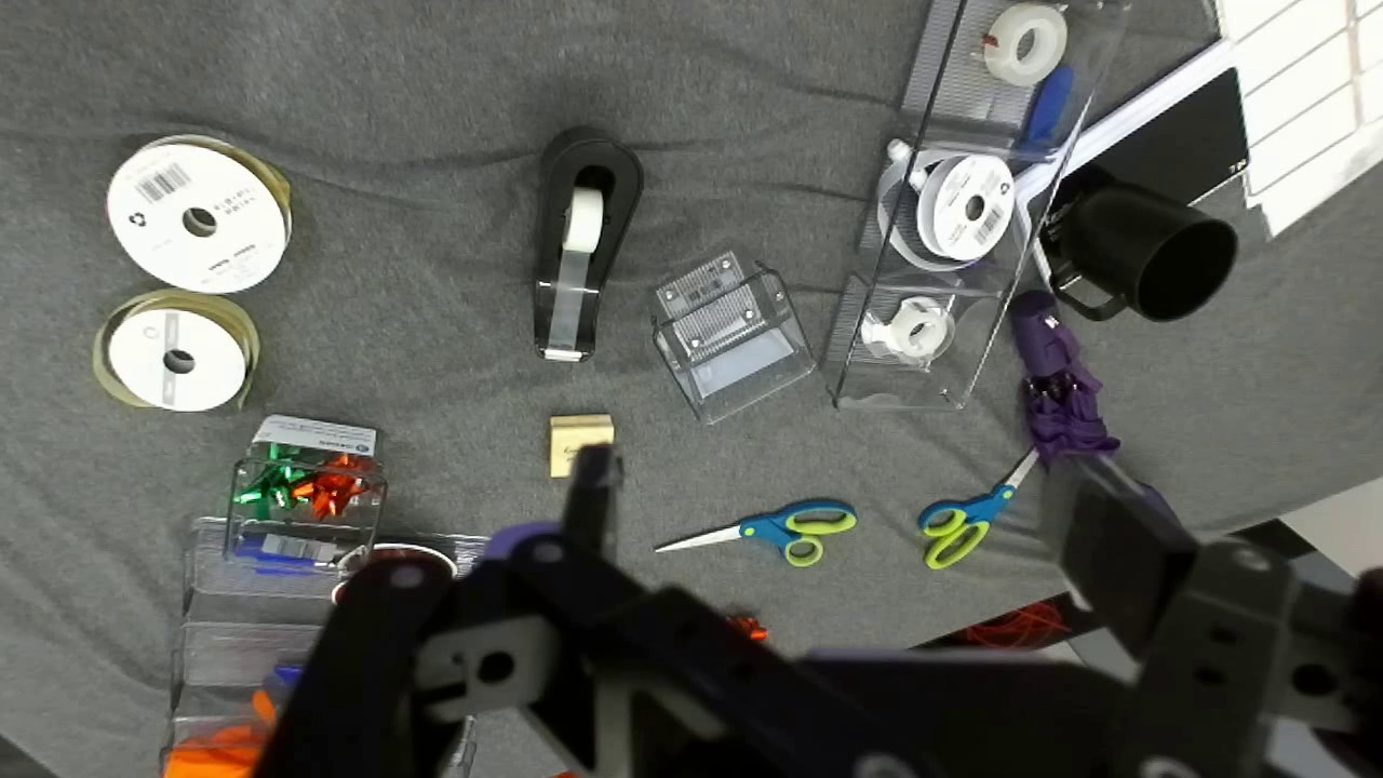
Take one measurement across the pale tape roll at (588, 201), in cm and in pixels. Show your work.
Real size ≈ 4.2 cm
Opposite edges: (580, 251), (589, 189)
Size in the image = √((589 - 580)² + (251 - 189)²) = 63 px
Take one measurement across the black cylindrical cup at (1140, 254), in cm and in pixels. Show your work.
Real size ≈ 9.0 cm
Opposite edges: (1118, 311), (1164, 197)
Size in the image = √((1164 - 1118)² + (311 - 197)²) = 123 px
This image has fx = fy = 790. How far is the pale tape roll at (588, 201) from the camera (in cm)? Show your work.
Distance = focal length · real size / size in the image = 790 · 4.2 / 63 = 52.7 cm
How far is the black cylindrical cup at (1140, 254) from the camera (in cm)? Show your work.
Distance = focal length · real size / size in the image = 790 · 9.0 / 123 = 57.8 cm
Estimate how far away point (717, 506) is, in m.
0.787
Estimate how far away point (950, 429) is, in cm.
79.9
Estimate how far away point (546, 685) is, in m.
0.116
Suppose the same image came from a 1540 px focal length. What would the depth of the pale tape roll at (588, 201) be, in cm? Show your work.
Distance = focal length · real size / size in the image = 1540 · 4.2 / 63 = 102.7 cm
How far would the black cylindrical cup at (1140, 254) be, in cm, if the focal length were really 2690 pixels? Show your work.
Distance = focal length · real size / size in the image = 2690 · 9.0 / 123 = 196.8 cm
